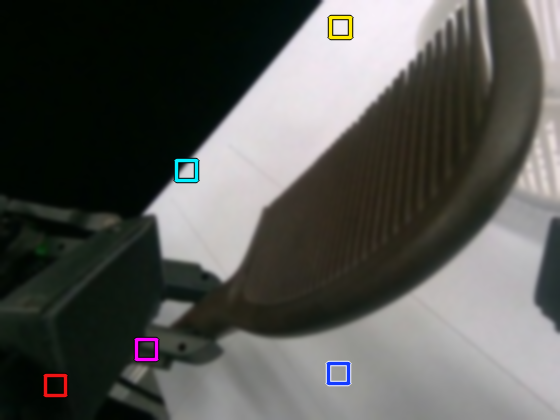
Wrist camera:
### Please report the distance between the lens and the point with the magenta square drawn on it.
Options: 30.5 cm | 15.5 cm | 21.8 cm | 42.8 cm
15.5 cm

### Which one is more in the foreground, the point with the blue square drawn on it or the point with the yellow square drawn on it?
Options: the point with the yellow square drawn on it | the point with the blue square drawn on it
the point with the blue square drawn on it

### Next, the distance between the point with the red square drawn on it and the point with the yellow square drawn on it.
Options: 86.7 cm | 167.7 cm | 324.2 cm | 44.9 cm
44.9 cm

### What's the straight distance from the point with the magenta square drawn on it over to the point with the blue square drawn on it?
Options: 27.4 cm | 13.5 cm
13.5 cm

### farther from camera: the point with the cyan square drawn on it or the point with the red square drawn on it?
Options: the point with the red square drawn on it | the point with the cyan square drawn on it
the point with the cyan square drawn on it

